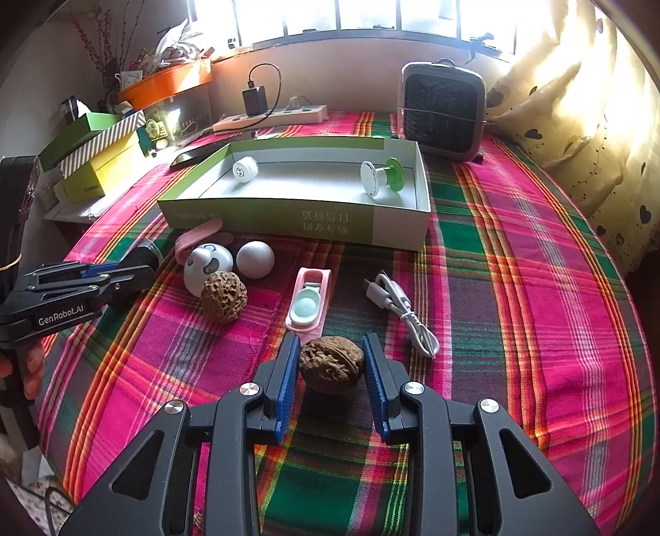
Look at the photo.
If the camera's view of one object were obstructed by the other after lining them up, which would be doing the obstructing, the white ball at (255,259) or the walnut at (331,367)? -> the walnut
Pulled directly away from the camera, would the white ball lead the way ahead of the walnut? -> yes
